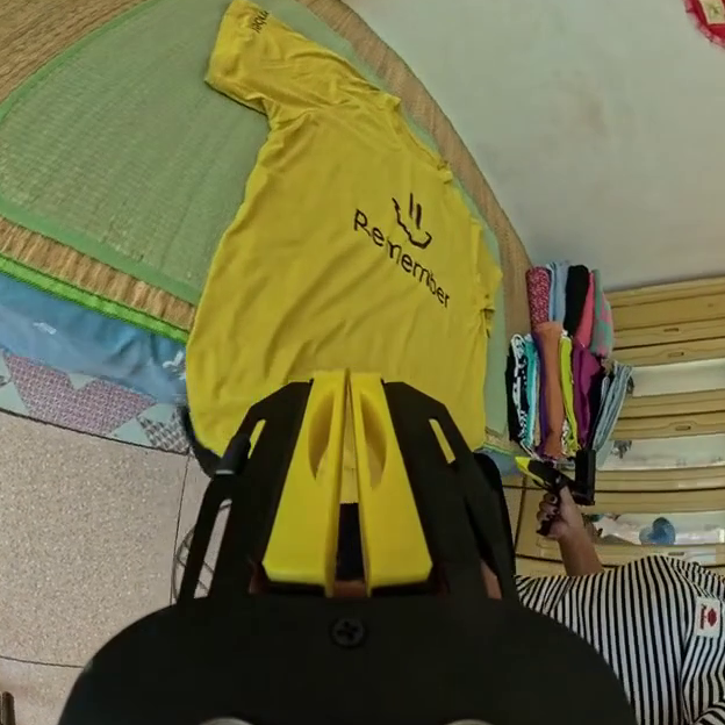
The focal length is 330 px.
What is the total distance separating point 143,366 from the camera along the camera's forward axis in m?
0.352

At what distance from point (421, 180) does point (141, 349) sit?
2.540 feet

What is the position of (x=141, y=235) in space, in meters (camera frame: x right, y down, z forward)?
(-0.239, -0.144, 0.295)

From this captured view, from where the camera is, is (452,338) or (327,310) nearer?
(327,310)

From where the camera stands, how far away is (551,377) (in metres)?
1.063

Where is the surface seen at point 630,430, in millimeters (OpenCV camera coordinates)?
(1554, 360, 1503)

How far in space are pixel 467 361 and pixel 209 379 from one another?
2.197ft

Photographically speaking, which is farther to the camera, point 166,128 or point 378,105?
point 378,105

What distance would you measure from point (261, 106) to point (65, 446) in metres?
0.931

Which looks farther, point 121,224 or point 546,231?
point 546,231

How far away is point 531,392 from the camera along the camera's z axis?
1.099 meters

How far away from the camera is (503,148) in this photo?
1.136m

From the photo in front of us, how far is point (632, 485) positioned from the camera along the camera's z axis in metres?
1.411

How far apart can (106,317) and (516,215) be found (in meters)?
1.734

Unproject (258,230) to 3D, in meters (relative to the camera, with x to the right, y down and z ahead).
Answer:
(-0.138, -0.179, 0.409)

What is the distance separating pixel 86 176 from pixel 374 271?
46.2cm

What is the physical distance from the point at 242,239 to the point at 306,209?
13.7cm

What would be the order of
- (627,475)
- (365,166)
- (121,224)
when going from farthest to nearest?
1. (627,475)
2. (365,166)
3. (121,224)

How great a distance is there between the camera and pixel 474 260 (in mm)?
991

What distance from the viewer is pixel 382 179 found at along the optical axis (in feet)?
2.149

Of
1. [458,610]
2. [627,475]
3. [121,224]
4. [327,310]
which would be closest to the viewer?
[458,610]

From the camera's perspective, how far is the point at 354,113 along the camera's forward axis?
62.2 centimetres

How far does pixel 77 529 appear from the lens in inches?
24.42
